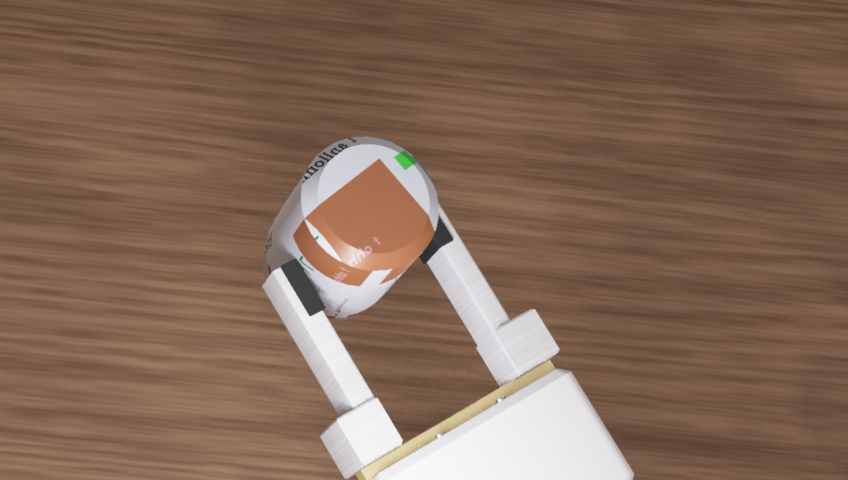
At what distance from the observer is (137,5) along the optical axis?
109.7 centimetres

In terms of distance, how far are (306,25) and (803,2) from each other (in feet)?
1.074

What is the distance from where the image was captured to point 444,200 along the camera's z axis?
1.073 meters

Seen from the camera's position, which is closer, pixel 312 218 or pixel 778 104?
pixel 312 218

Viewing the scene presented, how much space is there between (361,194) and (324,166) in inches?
0.79

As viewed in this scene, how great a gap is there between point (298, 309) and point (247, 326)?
240 millimetres

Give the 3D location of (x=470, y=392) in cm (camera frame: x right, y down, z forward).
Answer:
(2.7, 8.8, 102.6)

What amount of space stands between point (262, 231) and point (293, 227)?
0.869 ft

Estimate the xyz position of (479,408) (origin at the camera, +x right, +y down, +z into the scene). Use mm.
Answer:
(25, 76, 806)

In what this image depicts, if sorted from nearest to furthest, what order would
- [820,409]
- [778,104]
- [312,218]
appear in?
[312,218] → [820,409] → [778,104]

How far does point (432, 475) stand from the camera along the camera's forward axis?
774mm

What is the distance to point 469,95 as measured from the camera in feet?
3.624

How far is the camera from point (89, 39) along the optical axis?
1.083 meters

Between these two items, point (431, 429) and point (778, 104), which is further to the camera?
point (778, 104)

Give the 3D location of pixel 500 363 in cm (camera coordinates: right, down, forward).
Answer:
(3.5, 5.7, 82.0)

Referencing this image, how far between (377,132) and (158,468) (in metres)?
0.247

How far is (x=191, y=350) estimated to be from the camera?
101.3cm

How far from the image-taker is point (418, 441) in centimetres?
79.3

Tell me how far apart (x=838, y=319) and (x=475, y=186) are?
9.19 inches

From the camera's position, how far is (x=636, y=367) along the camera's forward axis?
1.047 meters

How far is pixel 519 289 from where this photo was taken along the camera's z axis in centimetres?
105.7

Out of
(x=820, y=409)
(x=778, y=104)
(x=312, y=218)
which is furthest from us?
(x=778, y=104)
